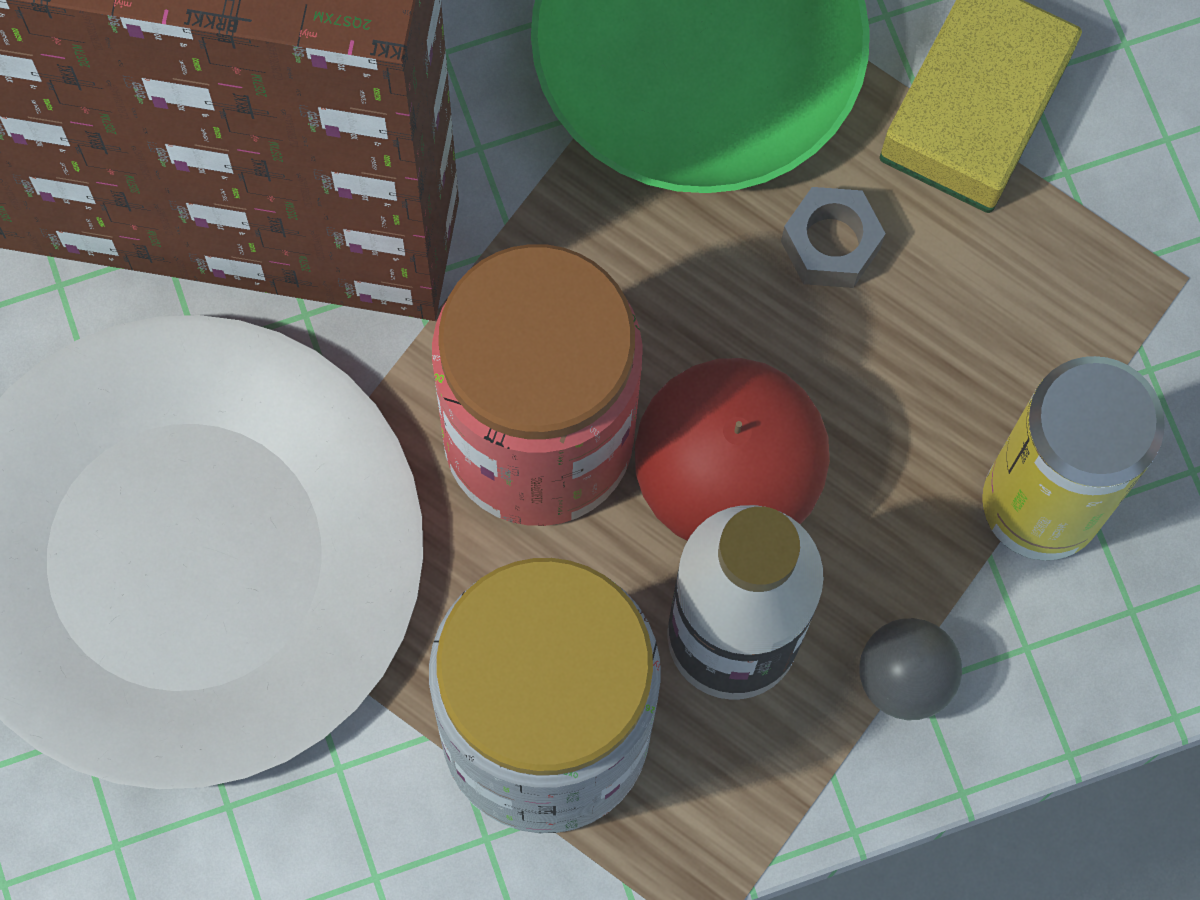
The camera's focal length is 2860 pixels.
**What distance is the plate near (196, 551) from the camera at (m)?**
around 1.23 meters

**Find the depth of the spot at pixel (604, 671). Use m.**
around 1.07 meters

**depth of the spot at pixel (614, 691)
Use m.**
around 1.06 meters

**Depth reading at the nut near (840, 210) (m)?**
around 1.26 meters

